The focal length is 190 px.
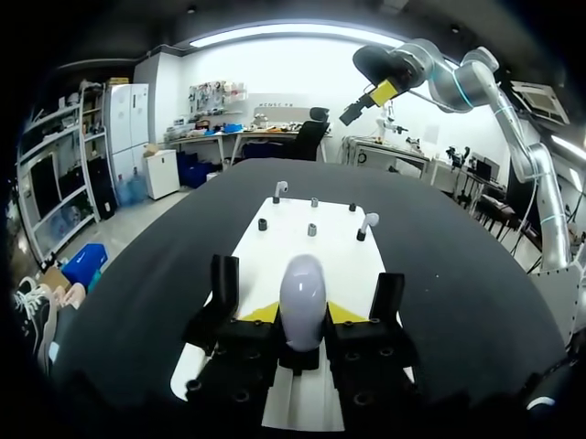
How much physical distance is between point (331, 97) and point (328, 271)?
120.26 inches

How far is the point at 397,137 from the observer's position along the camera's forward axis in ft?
7.680

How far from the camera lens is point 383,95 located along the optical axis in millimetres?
191

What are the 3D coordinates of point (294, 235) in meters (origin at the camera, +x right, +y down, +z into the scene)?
(-0.014, 0.006, 0.228)

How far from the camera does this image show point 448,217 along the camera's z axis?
34.9cm

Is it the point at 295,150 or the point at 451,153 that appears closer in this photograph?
the point at 295,150

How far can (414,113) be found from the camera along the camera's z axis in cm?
230.2

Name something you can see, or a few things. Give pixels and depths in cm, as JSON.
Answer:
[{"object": "white pegged board", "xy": [275, 240], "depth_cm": 21.7}]

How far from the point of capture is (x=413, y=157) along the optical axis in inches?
78.33

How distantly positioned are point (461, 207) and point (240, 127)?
290.9 cm

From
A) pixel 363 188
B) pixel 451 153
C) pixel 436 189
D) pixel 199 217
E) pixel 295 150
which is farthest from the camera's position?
pixel 451 153

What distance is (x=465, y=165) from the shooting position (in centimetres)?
221.5

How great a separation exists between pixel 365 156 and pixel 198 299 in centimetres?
289.8

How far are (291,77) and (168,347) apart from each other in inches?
128.94

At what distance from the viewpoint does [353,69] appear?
2142mm

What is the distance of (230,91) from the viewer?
7.730ft

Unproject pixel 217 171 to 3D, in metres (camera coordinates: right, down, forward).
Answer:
(-1.299, -0.859, 2.525)

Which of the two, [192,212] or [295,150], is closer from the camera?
[192,212]
